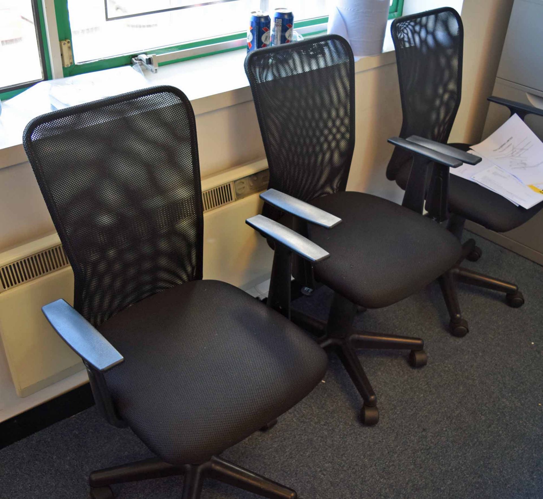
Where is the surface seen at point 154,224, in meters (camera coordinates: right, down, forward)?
(-0.29, -0.06, 1.41)

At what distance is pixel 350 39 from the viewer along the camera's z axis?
2027 mm

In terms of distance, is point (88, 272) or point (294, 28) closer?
point (88, 272)

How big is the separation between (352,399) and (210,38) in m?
1.35

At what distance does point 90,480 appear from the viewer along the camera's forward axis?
1.51 metres

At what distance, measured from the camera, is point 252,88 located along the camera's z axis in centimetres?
158

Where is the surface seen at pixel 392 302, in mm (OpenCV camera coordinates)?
(337, 149, 1565)

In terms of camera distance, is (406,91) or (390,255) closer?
(390,255)

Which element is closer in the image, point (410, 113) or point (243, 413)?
point (243, 413)

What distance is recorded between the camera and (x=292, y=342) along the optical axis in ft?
4.44

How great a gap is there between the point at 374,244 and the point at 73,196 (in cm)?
87

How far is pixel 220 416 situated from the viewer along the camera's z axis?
1.18 meters

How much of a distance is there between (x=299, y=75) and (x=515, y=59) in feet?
3.73

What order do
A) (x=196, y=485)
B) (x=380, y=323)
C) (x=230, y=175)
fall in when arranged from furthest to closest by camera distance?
(x=380, y=323) > (x=230, y=175) > (x=196, y=485)

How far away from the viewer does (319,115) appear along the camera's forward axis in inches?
69.4

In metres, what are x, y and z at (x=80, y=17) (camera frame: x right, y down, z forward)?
(-0.57, -0.69, 1.67)

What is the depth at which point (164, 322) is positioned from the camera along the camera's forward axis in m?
1.40

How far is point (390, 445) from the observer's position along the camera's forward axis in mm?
1719

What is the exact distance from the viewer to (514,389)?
1912mm

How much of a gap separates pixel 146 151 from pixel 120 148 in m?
0.07

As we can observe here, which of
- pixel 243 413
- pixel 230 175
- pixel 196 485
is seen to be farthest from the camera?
pixel 230 175

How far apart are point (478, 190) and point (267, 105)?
904 mm

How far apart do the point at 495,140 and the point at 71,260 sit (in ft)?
5.74
